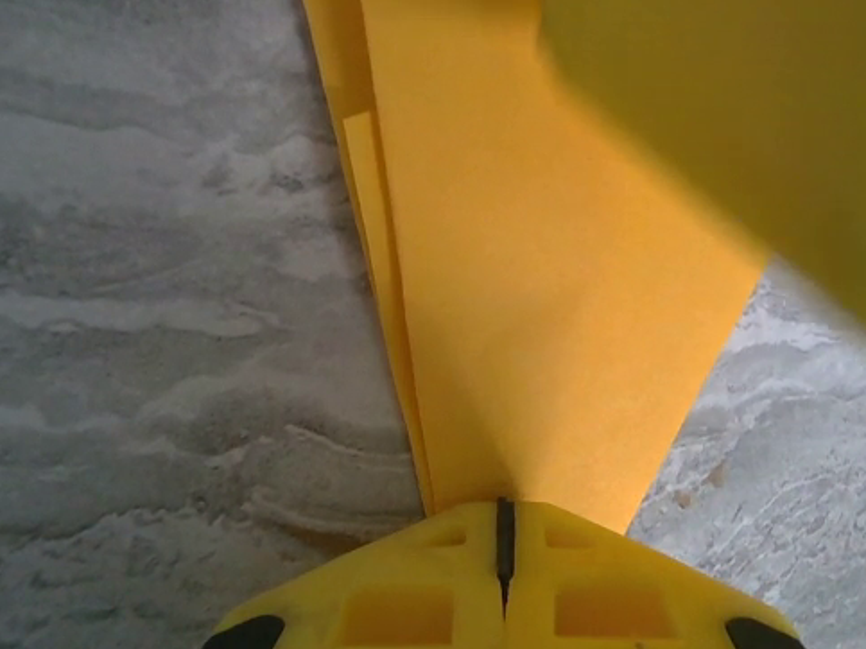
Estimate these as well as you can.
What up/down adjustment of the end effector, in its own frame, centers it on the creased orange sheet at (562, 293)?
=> Go 34mm up.
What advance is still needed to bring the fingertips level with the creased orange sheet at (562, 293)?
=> 8mm ahead.
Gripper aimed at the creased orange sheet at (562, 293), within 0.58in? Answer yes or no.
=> No.
